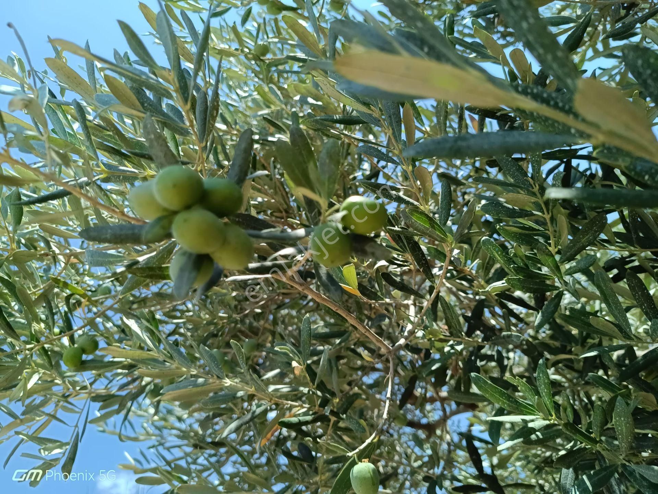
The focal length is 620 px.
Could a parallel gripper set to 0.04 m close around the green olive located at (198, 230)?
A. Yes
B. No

A

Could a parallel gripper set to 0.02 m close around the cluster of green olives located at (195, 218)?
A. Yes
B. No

B

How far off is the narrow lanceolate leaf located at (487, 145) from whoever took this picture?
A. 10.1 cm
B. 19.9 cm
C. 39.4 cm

B

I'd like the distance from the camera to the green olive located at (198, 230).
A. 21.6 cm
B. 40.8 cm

A

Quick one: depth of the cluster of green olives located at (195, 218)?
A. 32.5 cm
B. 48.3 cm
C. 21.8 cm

C

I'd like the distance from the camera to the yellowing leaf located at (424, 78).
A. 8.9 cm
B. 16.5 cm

B

